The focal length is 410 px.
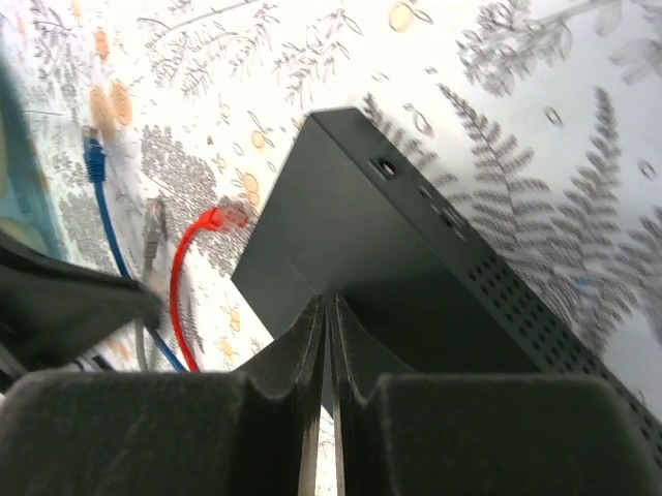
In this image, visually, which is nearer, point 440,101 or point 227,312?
point 440,101

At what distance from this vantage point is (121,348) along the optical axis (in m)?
0.472

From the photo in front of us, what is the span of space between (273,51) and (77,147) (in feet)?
0.922

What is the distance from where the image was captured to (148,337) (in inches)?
15.43

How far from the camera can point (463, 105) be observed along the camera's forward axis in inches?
4.83

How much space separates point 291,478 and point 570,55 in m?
0.114

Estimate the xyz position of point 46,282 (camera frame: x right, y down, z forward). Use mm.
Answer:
(-169, 18, 239)

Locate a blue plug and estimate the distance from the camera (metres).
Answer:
(96,159), 0.302 metres

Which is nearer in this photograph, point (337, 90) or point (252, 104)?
point (337, 90)

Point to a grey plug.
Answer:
(156,221)

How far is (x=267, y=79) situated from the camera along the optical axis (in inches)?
6.88

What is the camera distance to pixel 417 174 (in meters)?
0.138

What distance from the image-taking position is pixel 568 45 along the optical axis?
0.330ft

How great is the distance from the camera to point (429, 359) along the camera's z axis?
0.128 meters

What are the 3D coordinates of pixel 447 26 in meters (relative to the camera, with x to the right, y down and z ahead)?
(0.034, -0.067, 0.119)

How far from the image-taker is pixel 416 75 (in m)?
0.130

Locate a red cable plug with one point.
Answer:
(212, 219)

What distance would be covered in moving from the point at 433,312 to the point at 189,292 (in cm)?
22.0

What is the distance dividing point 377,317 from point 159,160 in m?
0.197

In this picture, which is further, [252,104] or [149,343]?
[149,343]
